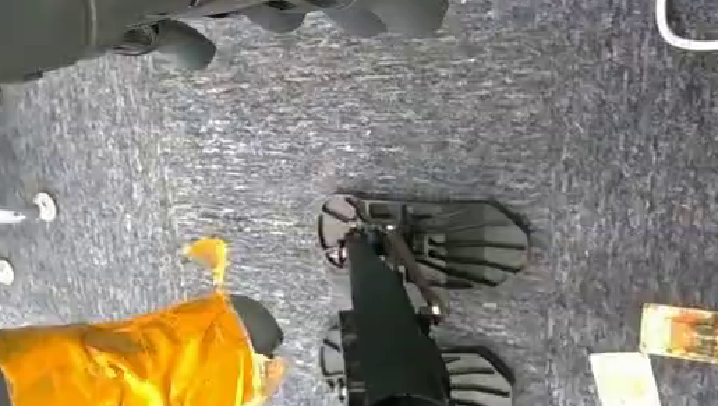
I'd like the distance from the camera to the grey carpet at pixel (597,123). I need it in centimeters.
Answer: 60.4 cm.
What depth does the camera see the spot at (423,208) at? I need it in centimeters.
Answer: 67.9 cm.
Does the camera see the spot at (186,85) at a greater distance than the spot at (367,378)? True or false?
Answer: True.
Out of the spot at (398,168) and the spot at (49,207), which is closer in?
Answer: The spot at (398,168).
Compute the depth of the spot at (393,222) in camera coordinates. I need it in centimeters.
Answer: 68.7 cm.
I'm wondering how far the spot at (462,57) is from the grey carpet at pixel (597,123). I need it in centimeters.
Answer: 14.6 cm.
